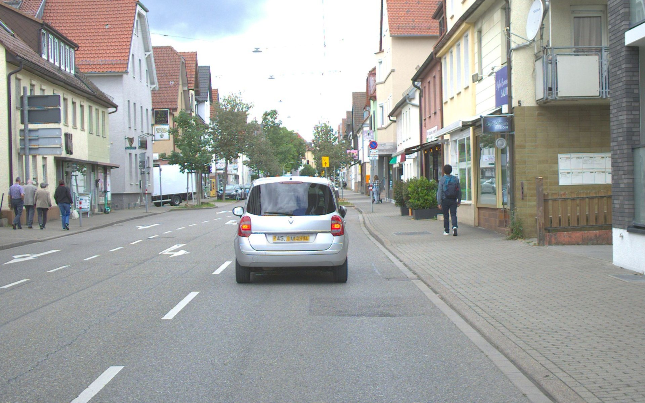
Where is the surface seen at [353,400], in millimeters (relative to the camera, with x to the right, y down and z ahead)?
(241, 1451, 8260)

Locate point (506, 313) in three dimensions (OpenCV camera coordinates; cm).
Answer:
(213, 131, 1313)

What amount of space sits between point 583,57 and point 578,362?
17366 mm

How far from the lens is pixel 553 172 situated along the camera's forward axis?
1017 inches

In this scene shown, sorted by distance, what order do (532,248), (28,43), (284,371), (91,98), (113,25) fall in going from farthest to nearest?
(113,25) > (91,98) > (28,43) > (532,248) > (284,371)

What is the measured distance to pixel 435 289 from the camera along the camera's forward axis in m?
16.4

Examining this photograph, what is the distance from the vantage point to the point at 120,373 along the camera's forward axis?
9.50 m

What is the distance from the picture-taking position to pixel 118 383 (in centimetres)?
912

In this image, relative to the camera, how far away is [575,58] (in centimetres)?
2582

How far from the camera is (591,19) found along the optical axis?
26.2 m

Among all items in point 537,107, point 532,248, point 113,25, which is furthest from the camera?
point 113,25

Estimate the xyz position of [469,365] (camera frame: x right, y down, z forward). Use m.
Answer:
(1.27, 1.42, 9.76)

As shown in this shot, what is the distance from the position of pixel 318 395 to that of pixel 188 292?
26.3 feet

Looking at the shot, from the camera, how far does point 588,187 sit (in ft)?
84.7

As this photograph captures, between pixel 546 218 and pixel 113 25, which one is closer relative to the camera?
pixel 546 218

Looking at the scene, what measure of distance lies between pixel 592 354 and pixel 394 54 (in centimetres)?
6462

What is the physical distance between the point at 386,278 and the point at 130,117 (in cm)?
5042

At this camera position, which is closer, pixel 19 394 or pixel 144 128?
pixel 19 394

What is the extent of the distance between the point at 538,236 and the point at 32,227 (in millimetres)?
19443

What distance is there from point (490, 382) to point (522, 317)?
387 centimetres

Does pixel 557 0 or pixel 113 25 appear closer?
pixel 557 0

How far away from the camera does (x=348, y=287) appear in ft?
53.8

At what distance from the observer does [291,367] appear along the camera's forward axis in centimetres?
971
